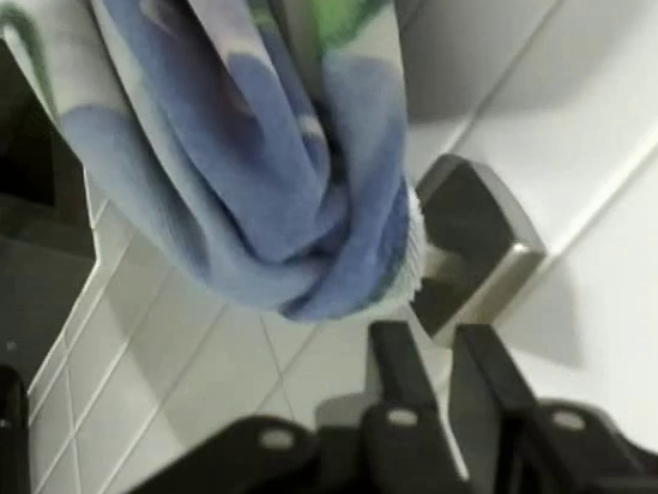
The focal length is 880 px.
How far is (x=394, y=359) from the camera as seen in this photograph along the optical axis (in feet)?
0.495

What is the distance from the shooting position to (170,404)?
0.489 metres

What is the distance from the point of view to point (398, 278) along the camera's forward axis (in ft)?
0.913

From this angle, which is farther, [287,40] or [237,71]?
[287,40]

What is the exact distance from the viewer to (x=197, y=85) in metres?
0.289

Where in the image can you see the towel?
[235,104]

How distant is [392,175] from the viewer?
11.03 inches

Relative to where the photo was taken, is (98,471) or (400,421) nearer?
(400,421)

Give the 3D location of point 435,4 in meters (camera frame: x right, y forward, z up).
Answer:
(0.044, 0.373, 0.100)

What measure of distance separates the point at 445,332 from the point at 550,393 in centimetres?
4.0

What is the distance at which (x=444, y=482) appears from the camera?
10.4 cm

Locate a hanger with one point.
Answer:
(478, 247)

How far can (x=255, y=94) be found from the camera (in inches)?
10.91

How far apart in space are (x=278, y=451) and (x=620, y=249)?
0.178m

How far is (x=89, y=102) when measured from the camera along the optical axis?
313 mm

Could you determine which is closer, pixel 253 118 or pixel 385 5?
pixel 253 118

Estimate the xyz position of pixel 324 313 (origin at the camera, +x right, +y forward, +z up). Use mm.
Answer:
(-2, 281, -21)

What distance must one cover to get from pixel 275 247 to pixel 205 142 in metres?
0.040

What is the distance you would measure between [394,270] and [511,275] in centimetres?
3.9
